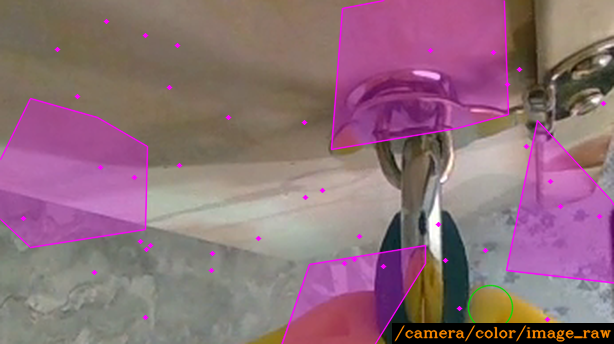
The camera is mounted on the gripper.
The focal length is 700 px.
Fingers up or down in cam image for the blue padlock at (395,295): Up
